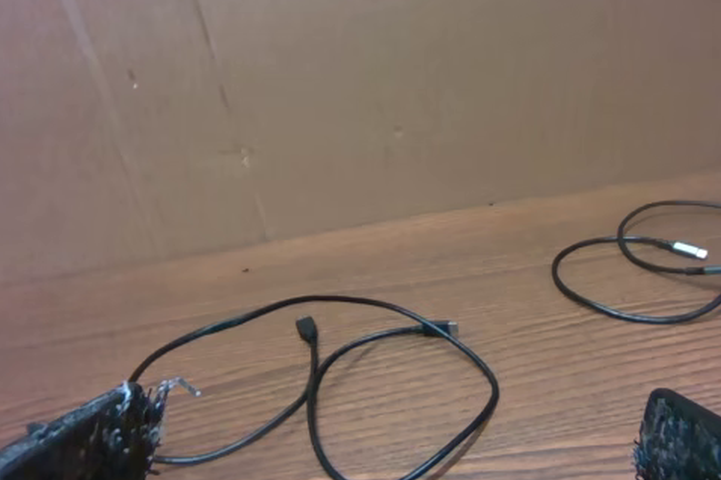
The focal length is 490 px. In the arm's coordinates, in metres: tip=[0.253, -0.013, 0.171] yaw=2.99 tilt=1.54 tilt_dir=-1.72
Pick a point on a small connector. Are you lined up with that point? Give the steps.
Small connector: pixel (687, 249)
Spot straight below the gripper: below the picture
Error right in the picture: about 0.233 m
Error up in the picture: about 0.330 m
Picture right, in the arm's axes = (cos(yaw), sin(yaw)) = (cos(2.99), sin(2.99)) = (-0.989, 0.151)
Picture up, in the arm's axes = (-sin(yaw), cos(yaw)) = (-0.151, -0.989)
Move = error right * picture right + error up * picture up = 0.233 * (-0.989, 0.151) + 0.330 * (-0.151, -0.989) = (-0.280, -0.291) m
Goal = tip + move = (0.253, -0.013) + (-0.280, -0.291) = (-0.027, -0.304) m
Length of the move = sqrt((-0.280)^2 + (-0.291)^2) = 0.404 m
Lined up (within 0.02 m)? 0.404 >= 0.02, so no
